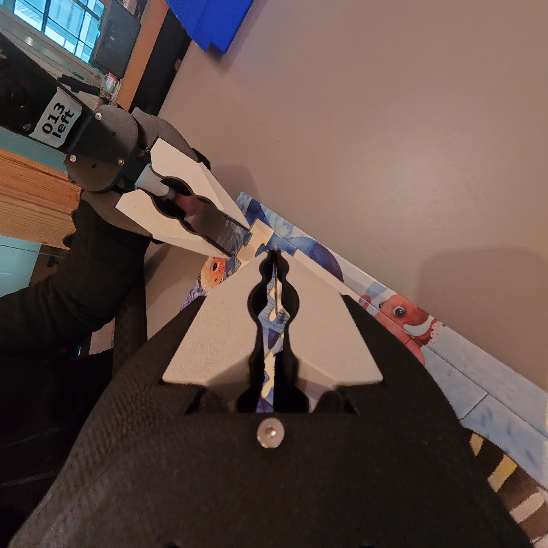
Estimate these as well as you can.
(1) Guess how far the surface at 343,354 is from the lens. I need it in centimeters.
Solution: It's roughly 7.1 centimetres from the lens.
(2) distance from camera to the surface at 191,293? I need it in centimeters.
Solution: Approximately 29.4 centimetres.
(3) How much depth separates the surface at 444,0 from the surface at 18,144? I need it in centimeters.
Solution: The surface at 18,144 is farther by 274.5 centimetres.
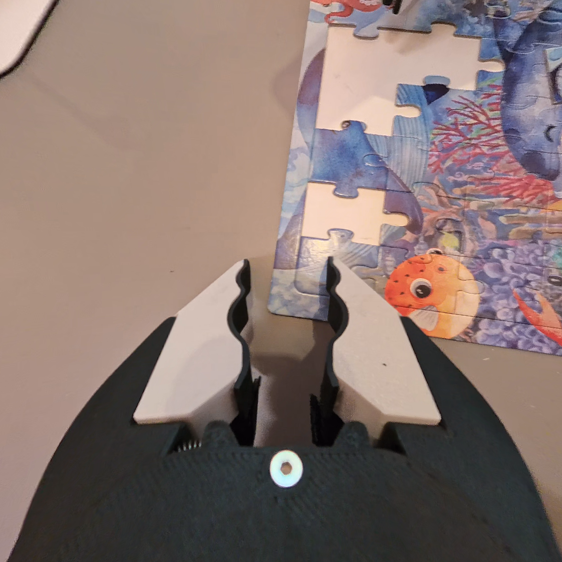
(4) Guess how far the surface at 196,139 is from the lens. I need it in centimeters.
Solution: It's roughly 16.8 centimetres from the lens.
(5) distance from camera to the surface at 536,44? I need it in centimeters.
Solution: Approximately 15.9 centimetres.
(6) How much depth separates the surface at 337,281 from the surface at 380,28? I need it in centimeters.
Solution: The surface at 380,28 is farther by 5.4 centimetres.
